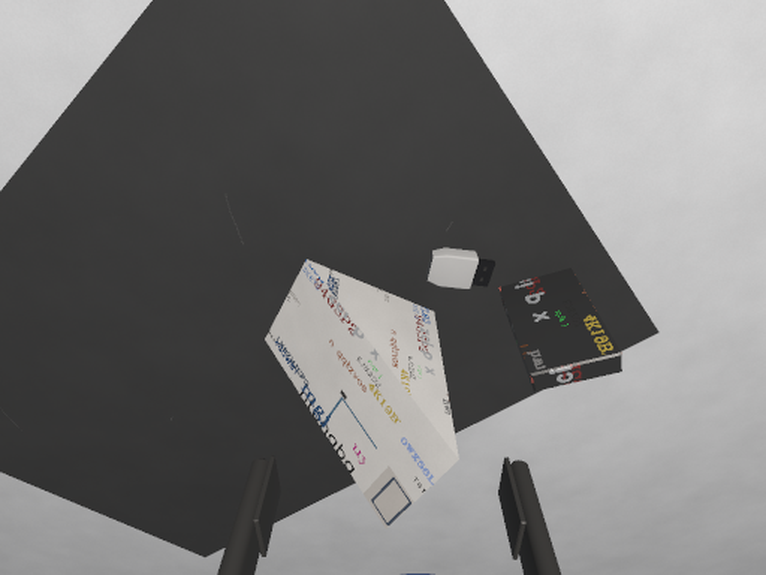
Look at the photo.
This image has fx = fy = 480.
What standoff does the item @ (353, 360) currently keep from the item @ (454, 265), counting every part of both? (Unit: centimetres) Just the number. 2
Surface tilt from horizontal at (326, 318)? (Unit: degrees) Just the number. 51
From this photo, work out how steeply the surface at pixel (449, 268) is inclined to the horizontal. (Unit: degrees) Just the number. 1
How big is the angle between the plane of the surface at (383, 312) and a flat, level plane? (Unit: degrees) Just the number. 90
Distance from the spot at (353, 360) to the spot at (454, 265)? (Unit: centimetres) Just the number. 6
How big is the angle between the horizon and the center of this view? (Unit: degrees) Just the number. 53
